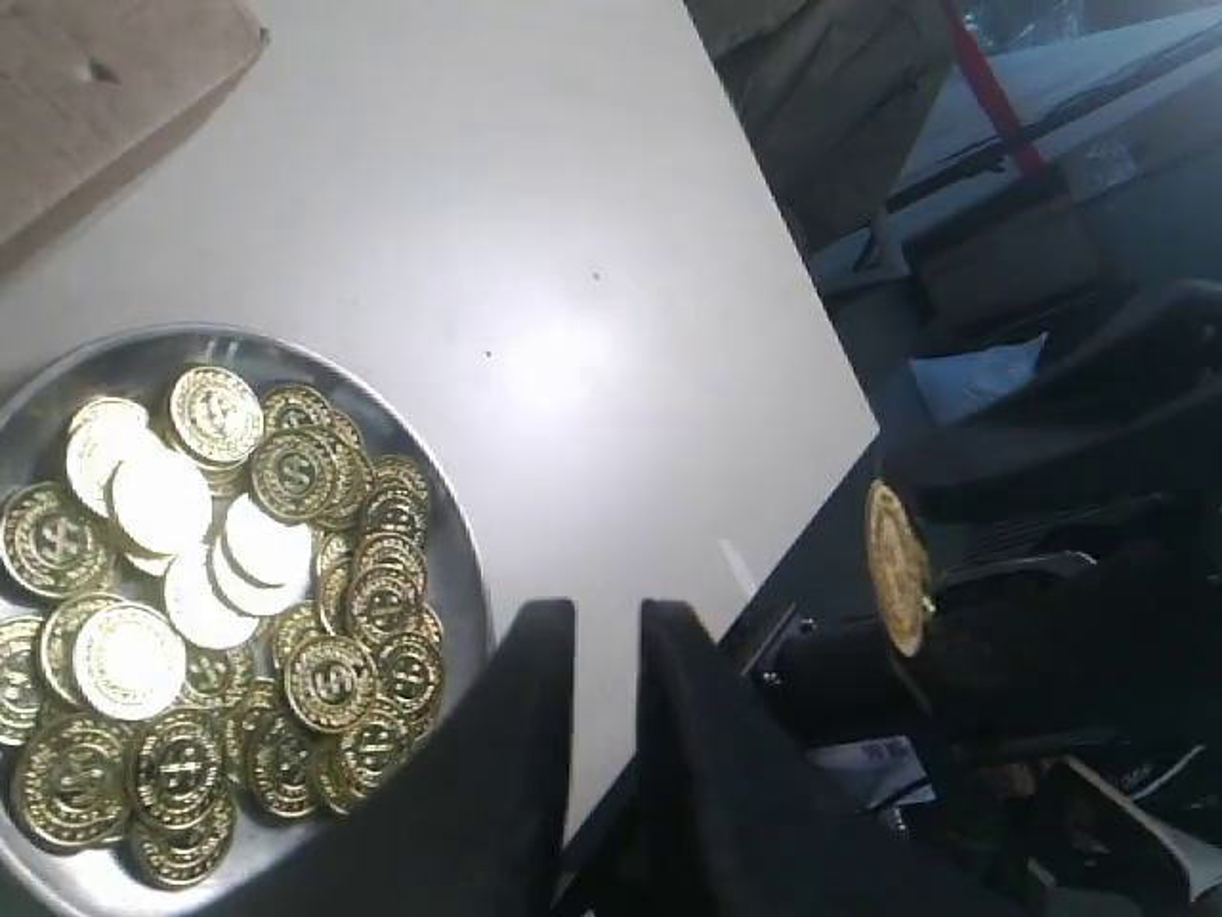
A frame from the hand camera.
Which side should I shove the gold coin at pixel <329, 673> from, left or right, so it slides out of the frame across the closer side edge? right
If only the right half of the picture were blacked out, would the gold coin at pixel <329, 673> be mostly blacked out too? no
